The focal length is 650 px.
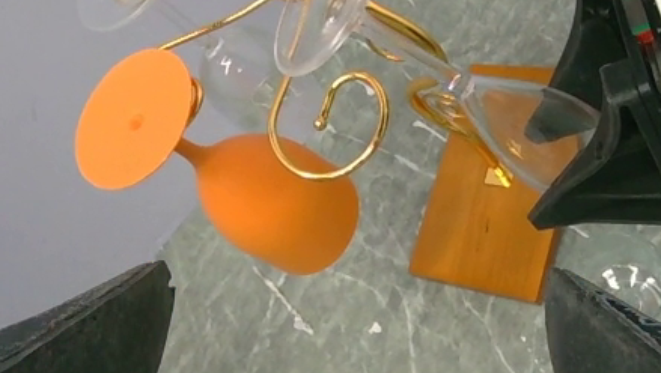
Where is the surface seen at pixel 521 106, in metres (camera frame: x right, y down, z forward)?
(0.103, -0.043, 0.345)

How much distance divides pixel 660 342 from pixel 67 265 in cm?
68.9

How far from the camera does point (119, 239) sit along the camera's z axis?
2.364ft

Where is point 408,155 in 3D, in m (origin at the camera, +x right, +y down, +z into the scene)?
(0.079, -0.030, 0.643)

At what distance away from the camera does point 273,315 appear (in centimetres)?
65.1

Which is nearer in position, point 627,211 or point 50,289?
point 627,211

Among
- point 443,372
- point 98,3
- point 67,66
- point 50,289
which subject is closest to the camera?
point 98,3

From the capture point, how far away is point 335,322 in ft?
2.017

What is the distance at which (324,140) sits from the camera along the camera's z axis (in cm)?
70.1

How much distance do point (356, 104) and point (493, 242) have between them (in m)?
0.230

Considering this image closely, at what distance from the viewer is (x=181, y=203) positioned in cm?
74.4

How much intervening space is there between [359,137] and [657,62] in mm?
441

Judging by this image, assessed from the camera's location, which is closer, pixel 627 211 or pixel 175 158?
pixel 627 211

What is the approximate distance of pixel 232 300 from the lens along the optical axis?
0.682 metres

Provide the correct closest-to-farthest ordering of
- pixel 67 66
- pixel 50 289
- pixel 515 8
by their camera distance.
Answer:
1. pixel 67 66
2. pixel 515 8
3. pixel 50 289

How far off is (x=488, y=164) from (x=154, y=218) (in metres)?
0.375

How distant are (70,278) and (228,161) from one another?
42.2 cm

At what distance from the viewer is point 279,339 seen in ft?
2.091

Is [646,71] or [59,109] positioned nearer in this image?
[646,71]

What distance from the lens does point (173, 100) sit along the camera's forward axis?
1.062ft

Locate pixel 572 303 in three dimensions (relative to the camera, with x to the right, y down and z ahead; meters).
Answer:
(0.048, 0.023, 0.123)

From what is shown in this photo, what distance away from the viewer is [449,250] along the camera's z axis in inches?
22.30

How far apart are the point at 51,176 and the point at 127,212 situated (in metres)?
0.095
